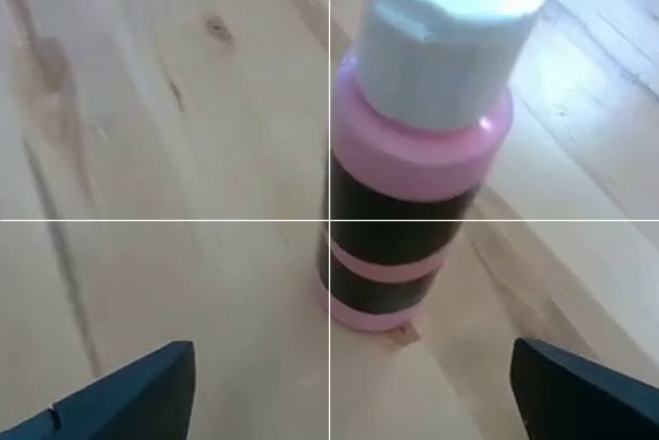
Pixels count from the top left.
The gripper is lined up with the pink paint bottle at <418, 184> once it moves 8 millimeters right and 38 millimeters up.
